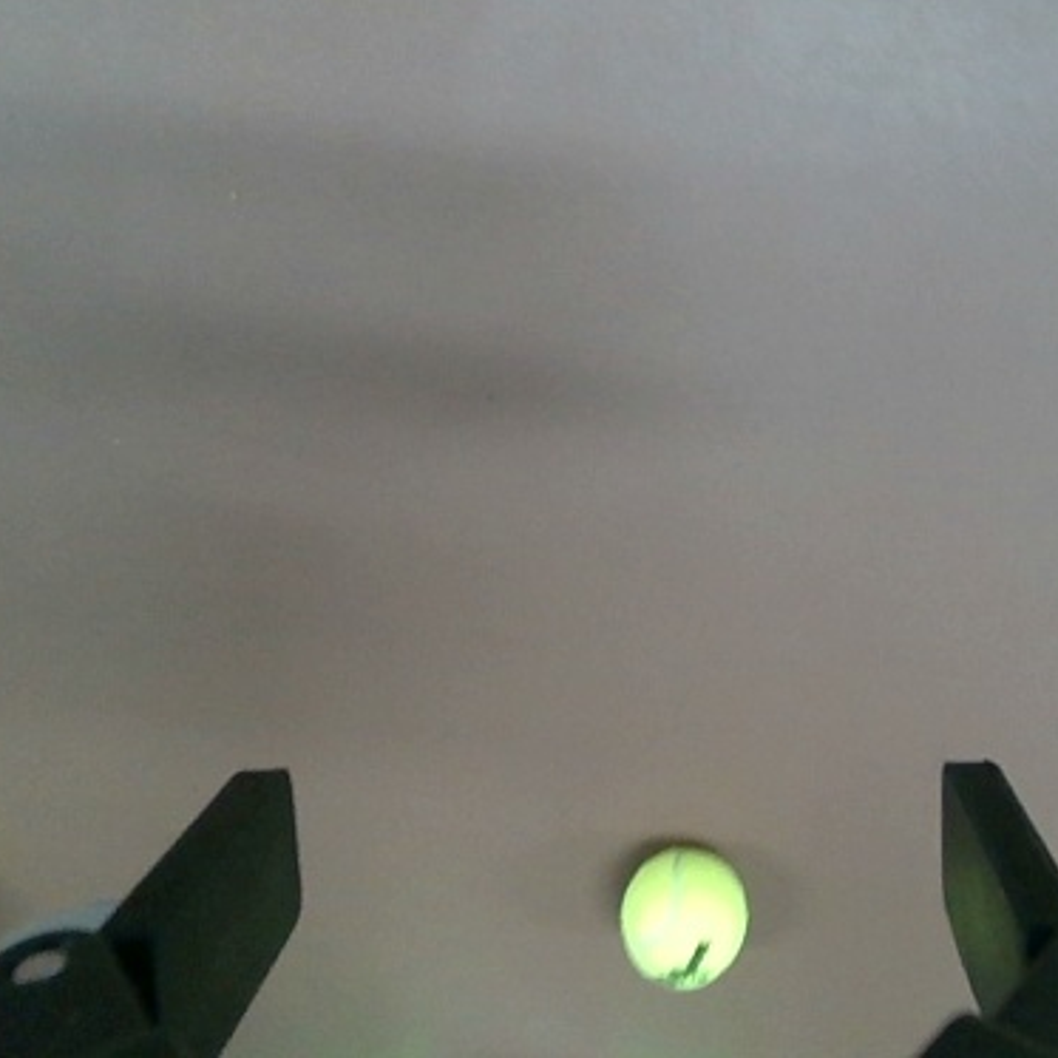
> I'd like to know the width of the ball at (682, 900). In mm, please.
~66 millimeters
